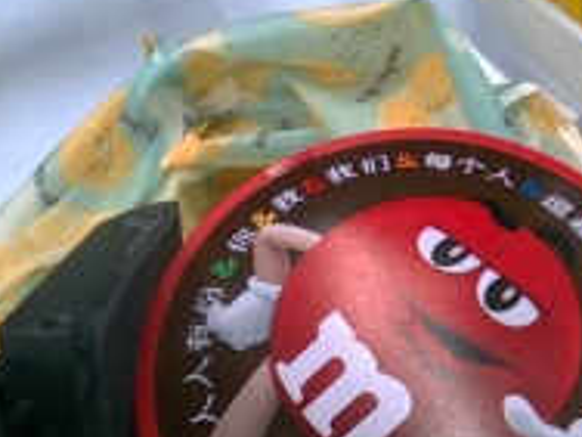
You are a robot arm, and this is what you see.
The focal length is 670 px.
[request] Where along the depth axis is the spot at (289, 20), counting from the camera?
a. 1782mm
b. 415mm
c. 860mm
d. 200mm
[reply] d. 200mm
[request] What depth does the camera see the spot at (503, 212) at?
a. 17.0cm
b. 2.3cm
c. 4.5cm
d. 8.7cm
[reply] d. 8.7cm
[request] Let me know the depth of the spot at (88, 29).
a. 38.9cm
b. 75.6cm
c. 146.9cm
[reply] a. 38.9cm
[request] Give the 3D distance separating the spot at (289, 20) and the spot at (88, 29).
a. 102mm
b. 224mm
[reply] b. 224mm
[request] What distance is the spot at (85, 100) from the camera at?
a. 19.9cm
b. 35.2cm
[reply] b. 35.2cm
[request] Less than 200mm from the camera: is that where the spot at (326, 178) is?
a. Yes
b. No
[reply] a. Yes
